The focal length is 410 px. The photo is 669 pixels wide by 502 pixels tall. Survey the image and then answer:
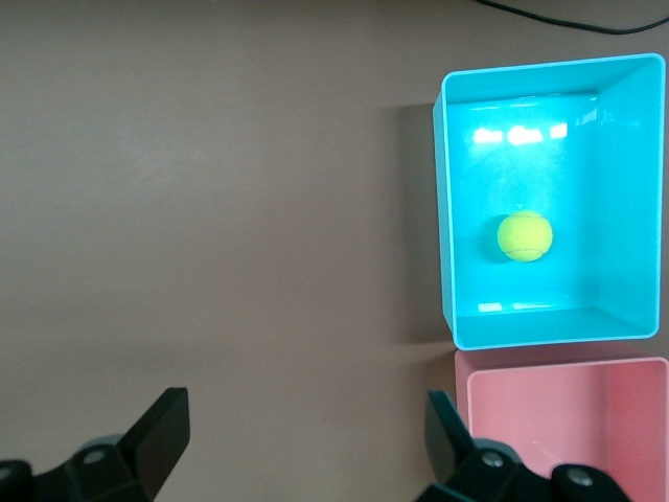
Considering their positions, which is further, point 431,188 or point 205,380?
point 205,380

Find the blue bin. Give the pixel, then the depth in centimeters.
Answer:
(627, 188), 49.3 centimeters

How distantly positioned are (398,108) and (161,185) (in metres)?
0.346

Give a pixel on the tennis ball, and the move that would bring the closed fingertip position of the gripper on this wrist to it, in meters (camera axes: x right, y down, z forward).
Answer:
(523, 235), offset (0.246, -0.081, 0.345)

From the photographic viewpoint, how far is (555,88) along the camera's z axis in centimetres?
51.2

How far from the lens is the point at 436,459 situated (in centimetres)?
13.0

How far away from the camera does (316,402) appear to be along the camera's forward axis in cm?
60.2

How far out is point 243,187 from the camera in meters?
0.564

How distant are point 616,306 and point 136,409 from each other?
2.293 ft

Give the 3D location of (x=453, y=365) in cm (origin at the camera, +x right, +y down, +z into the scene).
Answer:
(16.9, 16.4, 58.8)

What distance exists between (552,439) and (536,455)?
33mm

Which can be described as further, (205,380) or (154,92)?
(205,380)

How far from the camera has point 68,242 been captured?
58.3cm

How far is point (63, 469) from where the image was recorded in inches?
4.13

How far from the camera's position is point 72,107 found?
0.557 m

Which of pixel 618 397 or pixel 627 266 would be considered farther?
pixel 618 397

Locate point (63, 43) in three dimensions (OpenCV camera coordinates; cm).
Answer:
(-37.4, -28.6, 54.7)

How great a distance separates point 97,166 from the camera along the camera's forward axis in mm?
567

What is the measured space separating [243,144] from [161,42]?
0.572ft
